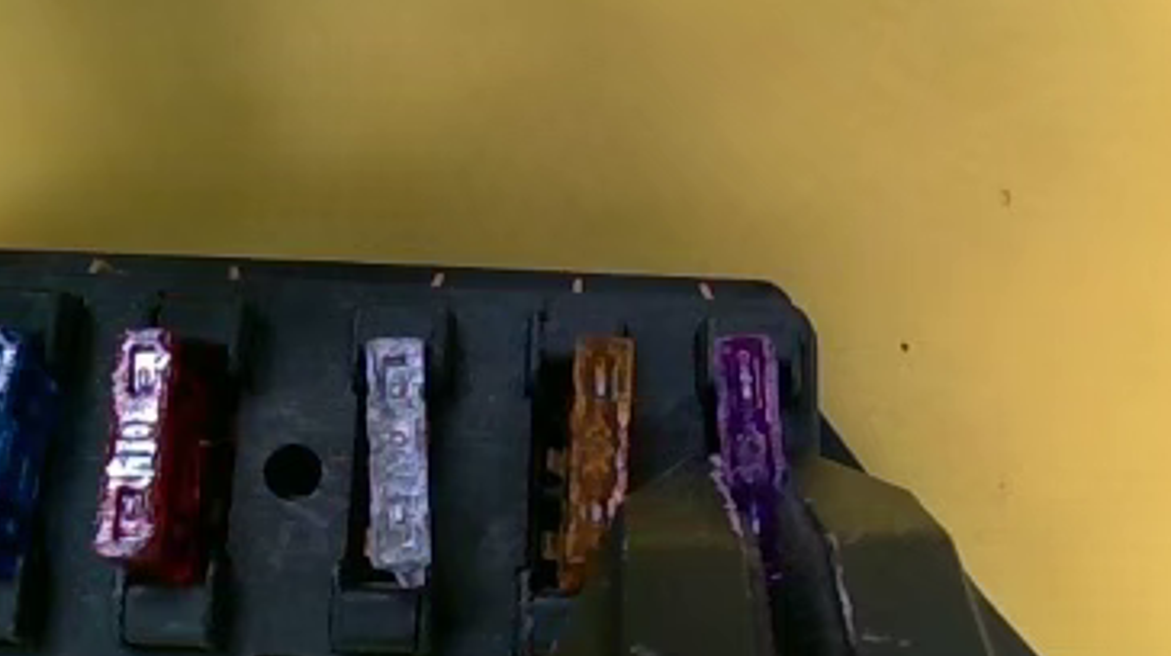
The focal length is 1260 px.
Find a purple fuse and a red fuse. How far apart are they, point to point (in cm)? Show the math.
Purple fuse: at (741, 361), depth ≈ 10.6 cm
Red fuse: at (168, 458), depth ≈ 9.6 cm
Offset in the image plane ≈ 4.5 cm
Depth offset = 10.6 − 9.6 = 1.0 cm
Straight-line distance = √(offset in the image plane² + depth offset²) = √(4.5² + 1.0²) = 4.6 cm
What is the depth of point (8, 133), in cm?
13.8
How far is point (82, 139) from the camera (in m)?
0.14
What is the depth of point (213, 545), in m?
0.10
